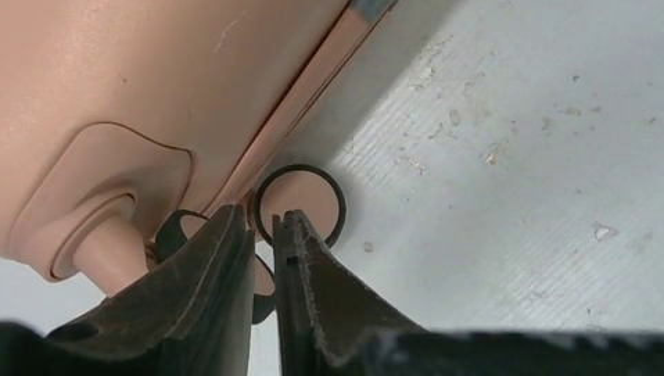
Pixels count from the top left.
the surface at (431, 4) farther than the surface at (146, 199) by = 0.164 meters
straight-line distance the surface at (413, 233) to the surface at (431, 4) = 0.148 meters
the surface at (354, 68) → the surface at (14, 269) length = 0.293 meters
